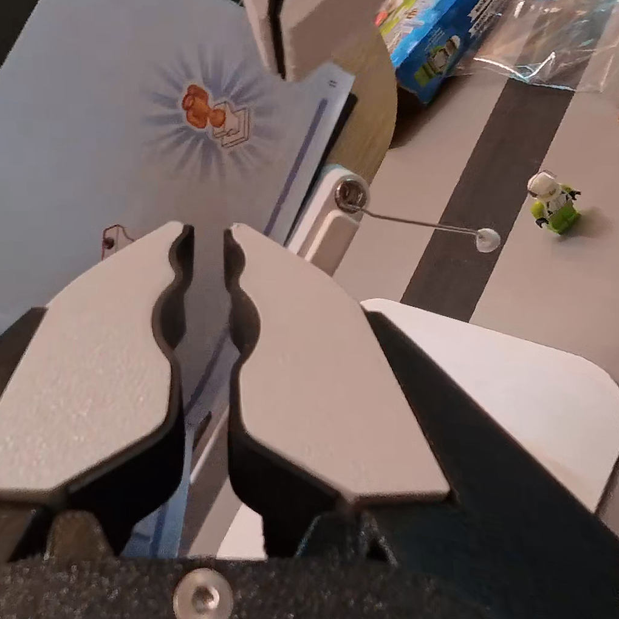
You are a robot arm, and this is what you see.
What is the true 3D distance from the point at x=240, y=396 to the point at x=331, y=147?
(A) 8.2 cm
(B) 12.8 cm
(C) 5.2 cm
B
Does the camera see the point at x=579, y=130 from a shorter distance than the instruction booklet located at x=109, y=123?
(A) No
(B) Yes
A
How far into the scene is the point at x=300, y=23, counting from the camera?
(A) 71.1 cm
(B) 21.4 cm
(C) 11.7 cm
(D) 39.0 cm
C
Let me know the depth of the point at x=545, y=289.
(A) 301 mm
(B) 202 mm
A
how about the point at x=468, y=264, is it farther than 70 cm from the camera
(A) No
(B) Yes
A
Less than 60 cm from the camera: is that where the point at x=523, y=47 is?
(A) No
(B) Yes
B
